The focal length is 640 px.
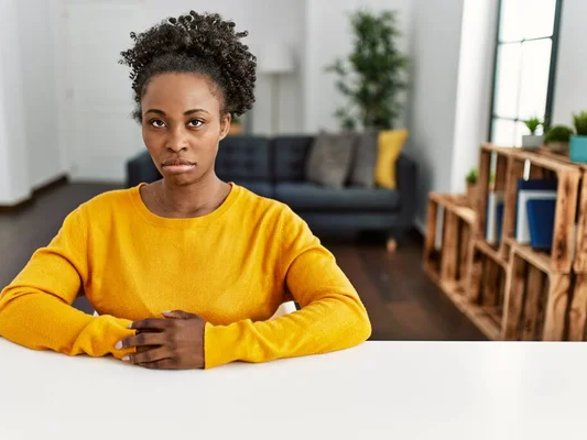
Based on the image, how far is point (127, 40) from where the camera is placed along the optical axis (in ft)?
23.0

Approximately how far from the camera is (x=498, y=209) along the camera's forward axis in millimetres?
3179

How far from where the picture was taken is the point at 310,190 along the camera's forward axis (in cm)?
460

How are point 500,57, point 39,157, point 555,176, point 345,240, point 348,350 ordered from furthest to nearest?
point 39,157
point 345,240
point 500,57
point 555,176
point 348,350

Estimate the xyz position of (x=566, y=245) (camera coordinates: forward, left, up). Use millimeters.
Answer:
(2435, -1032, -98)

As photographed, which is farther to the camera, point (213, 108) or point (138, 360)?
point (213, 108)

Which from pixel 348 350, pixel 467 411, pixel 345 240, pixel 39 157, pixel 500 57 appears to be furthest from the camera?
pixel 39 157

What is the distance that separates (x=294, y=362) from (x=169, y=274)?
343 millimetres

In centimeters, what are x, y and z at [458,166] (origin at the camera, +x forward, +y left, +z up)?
(425, -109, 35)

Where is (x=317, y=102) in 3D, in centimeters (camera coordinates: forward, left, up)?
(595, -22, 109)

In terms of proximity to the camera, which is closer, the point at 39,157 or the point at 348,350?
the point at 348,350

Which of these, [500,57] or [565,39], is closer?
[565,39]

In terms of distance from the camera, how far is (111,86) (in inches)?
285

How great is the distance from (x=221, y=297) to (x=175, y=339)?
25 centimetres

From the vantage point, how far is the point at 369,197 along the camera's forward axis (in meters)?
4.59

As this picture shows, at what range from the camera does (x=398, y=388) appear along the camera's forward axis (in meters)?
0.97

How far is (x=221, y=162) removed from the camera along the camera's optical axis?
195 inches

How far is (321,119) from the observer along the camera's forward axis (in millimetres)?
5966

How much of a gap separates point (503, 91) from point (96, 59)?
4872 millimetres

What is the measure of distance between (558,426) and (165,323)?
0.61 meters

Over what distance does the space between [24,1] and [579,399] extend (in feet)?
21.2

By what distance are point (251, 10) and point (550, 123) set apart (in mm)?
4509

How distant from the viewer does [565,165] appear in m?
2.45
